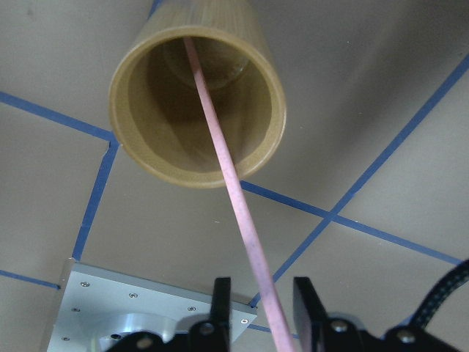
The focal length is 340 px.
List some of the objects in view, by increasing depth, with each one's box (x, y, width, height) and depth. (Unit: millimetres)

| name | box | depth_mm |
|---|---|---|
| bamboo cup | [109, 0, 177, 188] | 202 |
| silver metal plate | [42, 263, 214, 89] | 443 |

